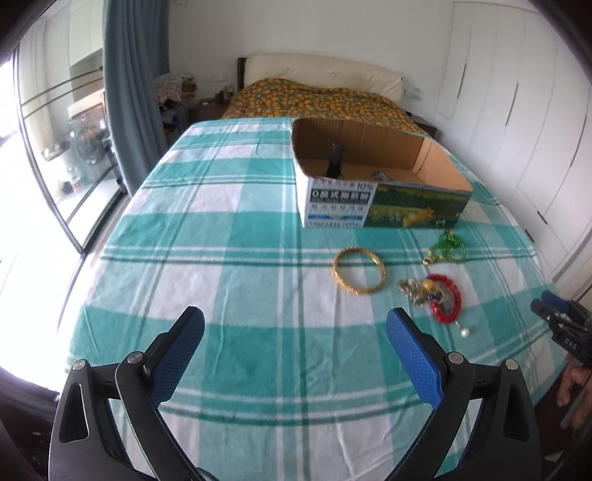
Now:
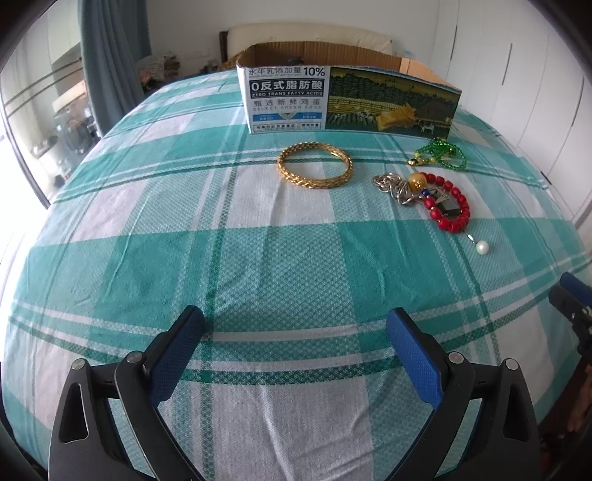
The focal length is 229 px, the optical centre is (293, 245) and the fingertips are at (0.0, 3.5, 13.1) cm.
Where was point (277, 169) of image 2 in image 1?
[333, 275]
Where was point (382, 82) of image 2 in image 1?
[413, 193]
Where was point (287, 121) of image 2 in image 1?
[334, 220]
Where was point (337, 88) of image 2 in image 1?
[379, 198]
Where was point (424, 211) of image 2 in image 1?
[429, 308]
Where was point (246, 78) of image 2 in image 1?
[309, 186]
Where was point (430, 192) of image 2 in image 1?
[436, 294]
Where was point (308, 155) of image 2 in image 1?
[353, 259]
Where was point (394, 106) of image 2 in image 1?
[418, 209]
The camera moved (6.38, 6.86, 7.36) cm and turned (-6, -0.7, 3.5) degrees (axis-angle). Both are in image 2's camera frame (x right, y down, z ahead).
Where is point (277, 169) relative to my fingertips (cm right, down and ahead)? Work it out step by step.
In image 1: (333, 275)
Lens distortion: small
Corrected for the turn = (333, 275) rotated by (6, 0.7, -3.5) degrees = (337, 248)
Shift in y = 248 − 169 = 79 px
Pixels from centre = 248 − 245 = 3 px
Depth = (focal length × move down − pixels from centre × move ahead) / shift = (229 × 6.86 − 3 × 7.36) / 79 = (1570.94 − 22.08) / 79 = 1548.86 / 79 = 19.6 cm
Right of the camera ≈ -1.4 cm
Down from the camera ≈ -6.7 cm
From the fingertips = (right, down, depth) − fingertips = (-1.4, -6.7, 19.6) − (0.0, 3.5, 13.1) = (-1.4, -10.2, 6.5) cm
Would the fingertips close on that exact spot? no
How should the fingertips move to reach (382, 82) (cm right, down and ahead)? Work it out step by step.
In image 1: (413, 193)
Lens distortion: too large to triangulate
Depth ≈ 18.6 cm
Right of the camera ≈ 9.5 cm
Down from the camera ≈ -17.4 cm
From the fingertips = (right, down, depth) − fingertips = (9.5, -17.4, 18.6) − (0.0, 3.5, 13.1) = (9.5, -20.9, 5.5) cm
Would the fingertips close on that exact spot? no
